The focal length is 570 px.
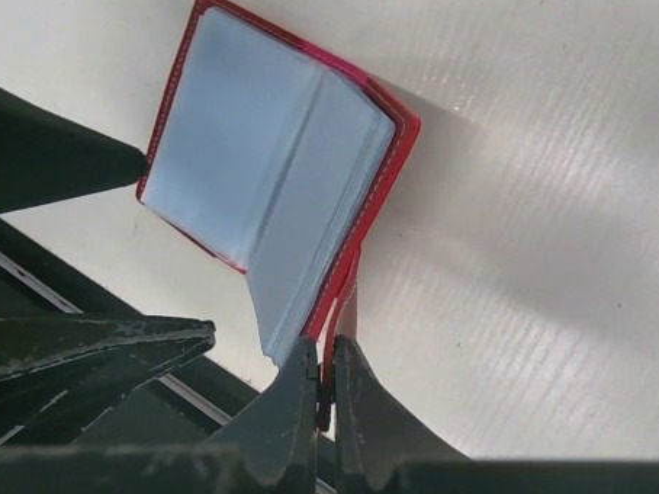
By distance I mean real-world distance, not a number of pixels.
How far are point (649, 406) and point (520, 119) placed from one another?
107 mm

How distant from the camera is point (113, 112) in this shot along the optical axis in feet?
0.95

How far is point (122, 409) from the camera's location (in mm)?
317

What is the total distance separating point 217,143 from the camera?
24.7 cm

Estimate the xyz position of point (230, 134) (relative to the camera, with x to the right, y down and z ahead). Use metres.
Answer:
(-0.042, -0.047, 0.243)

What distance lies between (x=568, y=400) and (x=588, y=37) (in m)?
0.12

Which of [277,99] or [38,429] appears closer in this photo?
[38,429]

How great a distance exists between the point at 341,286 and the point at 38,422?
0.308ft

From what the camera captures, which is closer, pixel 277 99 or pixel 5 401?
pixel 5 401

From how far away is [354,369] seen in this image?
0.11 m

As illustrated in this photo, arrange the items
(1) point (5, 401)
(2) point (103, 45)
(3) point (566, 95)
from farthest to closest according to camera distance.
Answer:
1. (2) point (103, 45)
2. (3) point (566, 95)
3. (1) point (5, 401)

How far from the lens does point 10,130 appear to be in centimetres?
17.6

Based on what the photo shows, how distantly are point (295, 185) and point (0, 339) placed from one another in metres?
0.12

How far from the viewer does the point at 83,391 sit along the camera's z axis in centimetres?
15.5

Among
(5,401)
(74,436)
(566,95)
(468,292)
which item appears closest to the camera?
(5,401)

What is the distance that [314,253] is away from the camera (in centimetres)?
18.8

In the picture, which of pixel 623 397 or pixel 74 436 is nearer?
pixel 74 436

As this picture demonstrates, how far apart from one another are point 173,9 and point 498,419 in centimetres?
22.5

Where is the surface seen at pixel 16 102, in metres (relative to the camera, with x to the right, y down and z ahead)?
(-0.096, -0.044, 0.176)

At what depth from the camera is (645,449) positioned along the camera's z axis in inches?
7.48

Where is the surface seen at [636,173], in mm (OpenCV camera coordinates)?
(99, -23, 182)

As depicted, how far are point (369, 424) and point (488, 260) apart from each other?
0.443 ft

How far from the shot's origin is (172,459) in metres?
0.03
